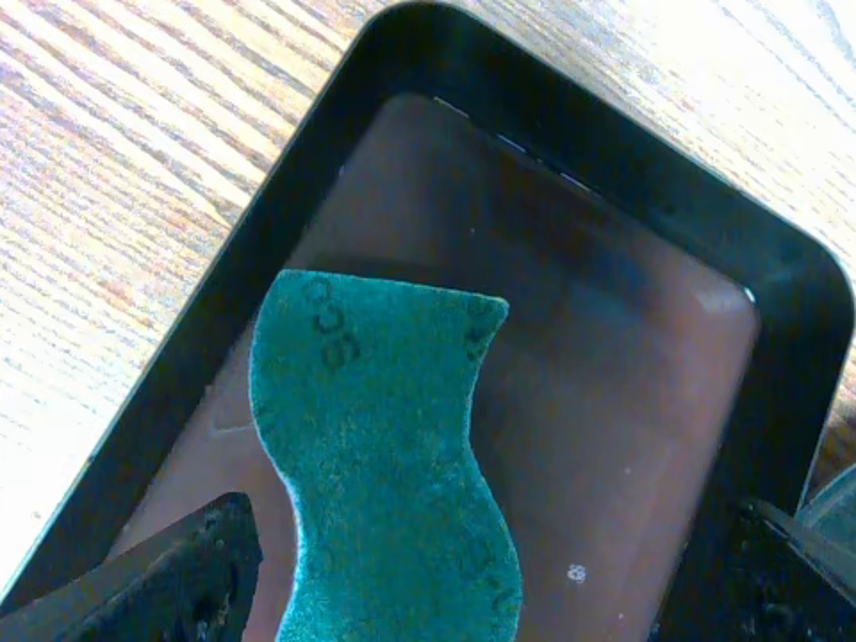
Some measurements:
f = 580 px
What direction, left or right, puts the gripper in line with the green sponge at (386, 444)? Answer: left
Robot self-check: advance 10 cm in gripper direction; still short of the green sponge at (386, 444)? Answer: no
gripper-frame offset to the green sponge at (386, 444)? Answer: 2.9 cm left, then 3.0 cm down, then 6.0 cm forward
